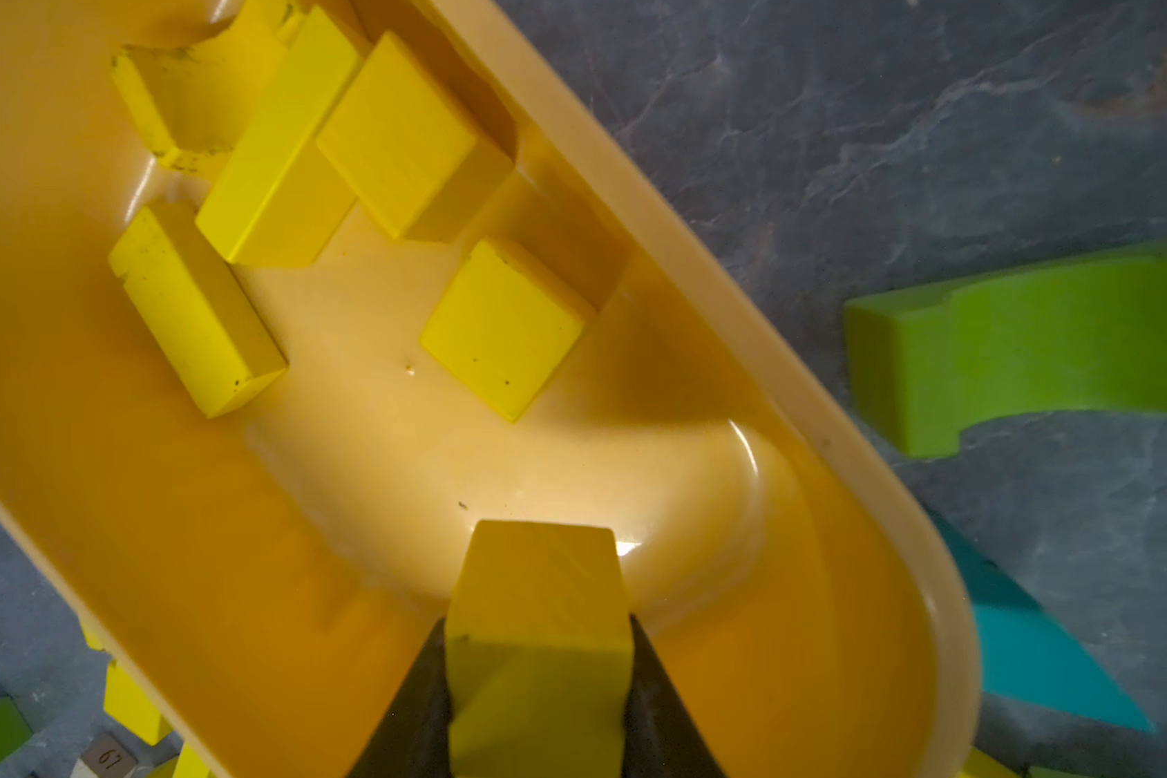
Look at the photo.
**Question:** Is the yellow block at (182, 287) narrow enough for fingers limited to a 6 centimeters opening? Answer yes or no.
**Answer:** Yes.

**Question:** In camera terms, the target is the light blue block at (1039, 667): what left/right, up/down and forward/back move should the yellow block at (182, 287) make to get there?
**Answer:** Right 20.9 centimeters, then down 8.0 centimeters, then back 5.6 centimeters.

